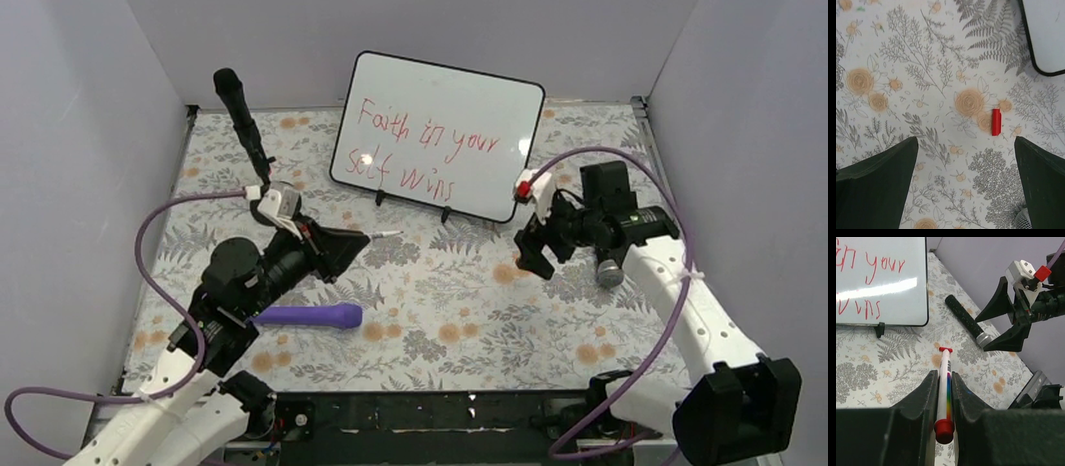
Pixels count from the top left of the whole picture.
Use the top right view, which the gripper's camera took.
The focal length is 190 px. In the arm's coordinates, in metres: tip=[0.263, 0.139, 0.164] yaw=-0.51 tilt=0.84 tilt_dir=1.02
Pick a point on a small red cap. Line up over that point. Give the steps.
Small red cap: at (996, 122)
Where the gripper would land: (963, 126)
Gap right in the image ≈ 0.050 m
Gap up in the image ≈ 0.006 m
Image right, in the arm's axes = (cos(yaw), sin(yaw)) = (cos(-0.51), sin(-0.51)) = (0.873, -0.488)
Image up, in the arm's axes = (-sin(yaw), cos(yaw)) = (0.488, 0.873)
Move = gap right * image right + gap up * image up = 0.050 * (0.873, -0.488) + 0.006 * (0.488, 0.873) = (0.047, -0.019) m
New position = tip + move = (0.263, 0.139) + (0.047, -0.019) = (0.310, 0.120) m
Distance to move = sqrt(0.047^2 + (-0.019)^2) = 0.051 m
Lined up before moving (within 0.02 m)? 0.051 >= 0.02, so no
